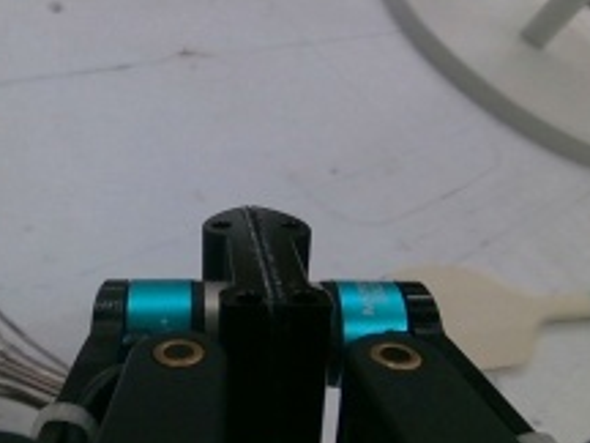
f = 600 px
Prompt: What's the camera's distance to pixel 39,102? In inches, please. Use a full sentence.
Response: From the lens, pixel 39,102 is about 7.3 inches away.

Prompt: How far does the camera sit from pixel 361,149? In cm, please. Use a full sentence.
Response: Pixel 361,149 has a depth from the camera of 25.9 centimeters.

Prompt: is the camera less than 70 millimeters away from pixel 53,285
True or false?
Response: False

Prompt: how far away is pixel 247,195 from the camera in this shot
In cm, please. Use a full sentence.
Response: The distance from the camera to pixel 247,195 is 20.7 centimeters.

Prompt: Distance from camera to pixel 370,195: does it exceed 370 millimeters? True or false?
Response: False

